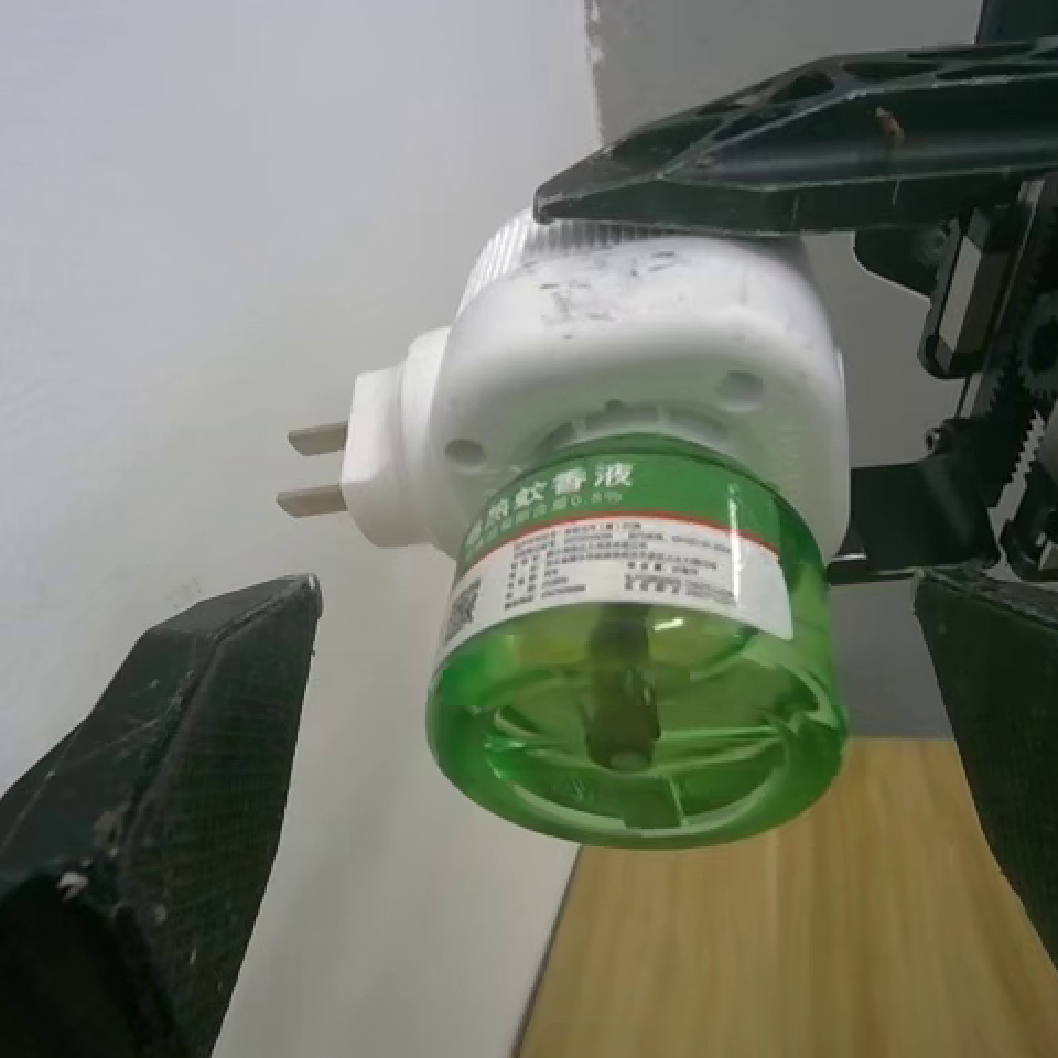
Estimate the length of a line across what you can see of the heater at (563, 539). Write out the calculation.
Physical size ≈ 7.3 cm
Endpoints: (560, 835), (567, 220)
Size in pixels = sqrt((567 - 560)^2 + (835 - 220)^2) = 615 px
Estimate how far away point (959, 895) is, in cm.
42.2
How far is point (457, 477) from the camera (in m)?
0.103
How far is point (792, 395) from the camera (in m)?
0.093
